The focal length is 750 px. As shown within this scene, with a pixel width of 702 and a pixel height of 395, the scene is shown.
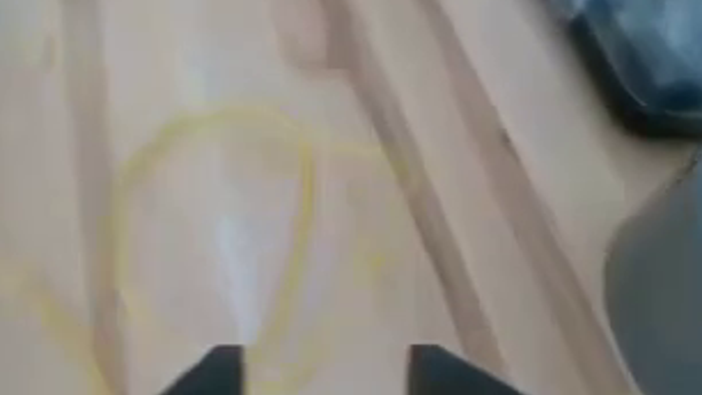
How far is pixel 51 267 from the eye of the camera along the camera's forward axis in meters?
0.214

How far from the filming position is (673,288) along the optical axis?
245 millimetres

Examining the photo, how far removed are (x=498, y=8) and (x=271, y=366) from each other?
0.726 feet

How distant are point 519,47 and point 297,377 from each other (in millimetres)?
200

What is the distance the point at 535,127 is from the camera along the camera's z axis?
32.0cm

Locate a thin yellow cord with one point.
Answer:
[308,212]

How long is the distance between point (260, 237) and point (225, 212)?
0.048ft

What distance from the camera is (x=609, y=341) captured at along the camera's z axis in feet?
0.862

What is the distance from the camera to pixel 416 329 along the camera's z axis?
24.2 cm

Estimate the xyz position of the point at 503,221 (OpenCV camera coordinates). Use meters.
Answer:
(0.055, 0.009, 0.282)

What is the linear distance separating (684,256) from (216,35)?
18.5 centimetres

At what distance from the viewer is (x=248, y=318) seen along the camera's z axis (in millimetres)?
225

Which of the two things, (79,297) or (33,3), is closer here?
(79,297)

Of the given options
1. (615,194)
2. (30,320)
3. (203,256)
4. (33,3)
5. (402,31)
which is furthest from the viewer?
(402,31)

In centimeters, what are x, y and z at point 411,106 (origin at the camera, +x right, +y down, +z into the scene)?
(2.3, -3.5, 30.5)

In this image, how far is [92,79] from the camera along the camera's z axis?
26.5 centimetres

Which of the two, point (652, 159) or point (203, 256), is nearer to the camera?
point (203, 256)

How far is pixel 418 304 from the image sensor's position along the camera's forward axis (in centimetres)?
24.8
